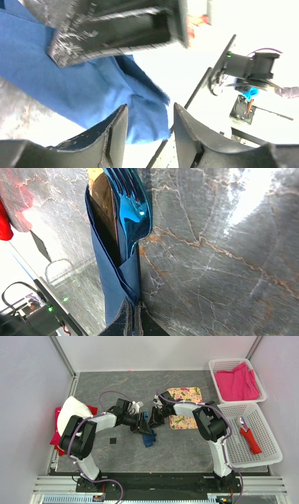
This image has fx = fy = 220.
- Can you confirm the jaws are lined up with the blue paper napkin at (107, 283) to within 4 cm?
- Yes.
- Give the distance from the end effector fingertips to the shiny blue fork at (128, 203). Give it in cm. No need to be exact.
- Approximately 8 cm.
